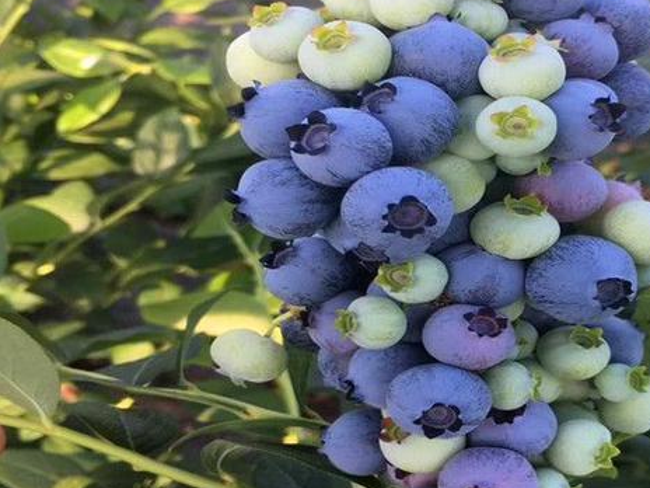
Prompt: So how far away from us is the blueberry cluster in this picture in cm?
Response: about 24.2 centimetres

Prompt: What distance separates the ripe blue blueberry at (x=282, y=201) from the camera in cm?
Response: about 23.1 centimetres

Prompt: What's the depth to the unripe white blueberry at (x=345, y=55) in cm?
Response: about 23.2 centimetres

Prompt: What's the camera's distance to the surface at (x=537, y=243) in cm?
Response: about 23.4 centimetres

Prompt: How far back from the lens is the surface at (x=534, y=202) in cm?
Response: about 23.3 centimetres

